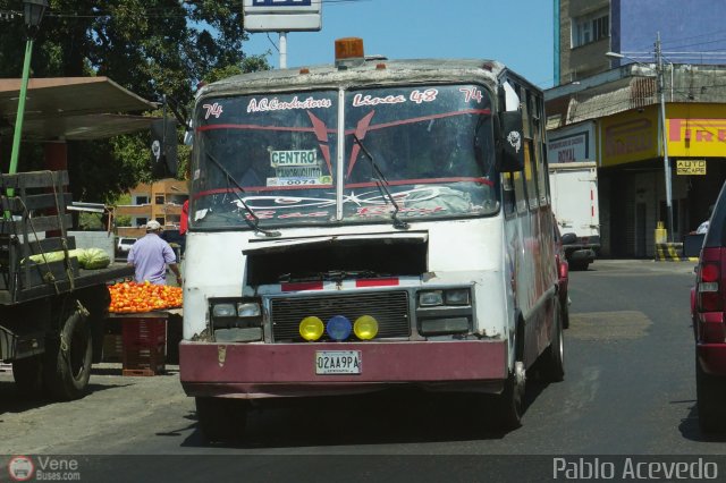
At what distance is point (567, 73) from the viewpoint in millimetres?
60969

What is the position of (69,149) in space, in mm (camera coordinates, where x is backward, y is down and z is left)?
(-31734, -2434, 7721)

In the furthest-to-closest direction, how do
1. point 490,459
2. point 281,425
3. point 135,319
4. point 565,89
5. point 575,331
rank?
point 565,89
point 575,331
point 135,319
point 281,425
point 490,459

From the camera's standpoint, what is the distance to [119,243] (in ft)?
216

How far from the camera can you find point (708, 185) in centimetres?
4794

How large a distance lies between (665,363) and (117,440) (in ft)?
21.3

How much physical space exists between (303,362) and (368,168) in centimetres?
149

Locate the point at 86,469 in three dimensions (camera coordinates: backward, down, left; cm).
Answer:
(-782, 148, 179)

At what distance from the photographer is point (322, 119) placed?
8.78 m

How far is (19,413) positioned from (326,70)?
4.45 meters

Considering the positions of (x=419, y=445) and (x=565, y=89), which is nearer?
(x=419, y=445)

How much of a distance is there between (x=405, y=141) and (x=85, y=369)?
501cm

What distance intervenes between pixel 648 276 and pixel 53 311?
2239 centimetres

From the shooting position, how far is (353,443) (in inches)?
340

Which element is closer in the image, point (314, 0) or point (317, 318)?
point (317, 318)

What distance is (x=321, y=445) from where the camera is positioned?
861 centimetres

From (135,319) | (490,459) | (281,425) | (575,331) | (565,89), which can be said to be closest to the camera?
(490,459)

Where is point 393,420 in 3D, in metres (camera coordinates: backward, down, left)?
(-9.82, 1.46, -0.24)

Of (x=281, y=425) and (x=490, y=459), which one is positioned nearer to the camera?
(x=490, y=459)

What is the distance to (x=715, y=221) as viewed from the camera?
798 centimetres

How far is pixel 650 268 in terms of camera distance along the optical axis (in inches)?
1459

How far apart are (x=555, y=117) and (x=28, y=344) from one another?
46.9m

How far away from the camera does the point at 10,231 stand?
33.5 feet
